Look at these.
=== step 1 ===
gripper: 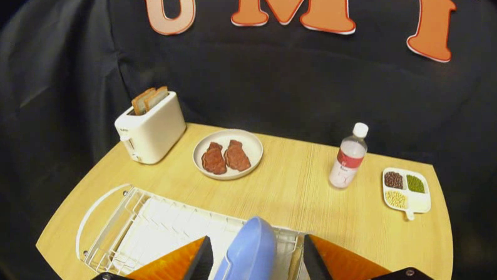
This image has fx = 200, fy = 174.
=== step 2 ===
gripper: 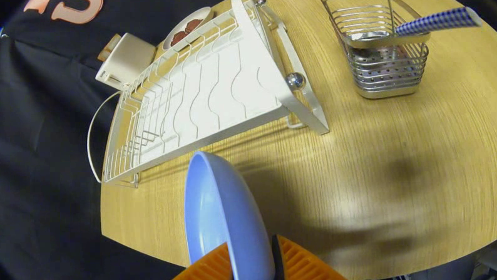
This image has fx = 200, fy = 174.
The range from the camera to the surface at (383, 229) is 0.13 m.
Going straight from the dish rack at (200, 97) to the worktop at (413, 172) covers 0.33 m.
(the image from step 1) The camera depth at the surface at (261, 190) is 0.47 m.
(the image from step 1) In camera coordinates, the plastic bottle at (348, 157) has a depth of 0.38 m.
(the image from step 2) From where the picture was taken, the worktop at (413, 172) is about 0.13 m away.
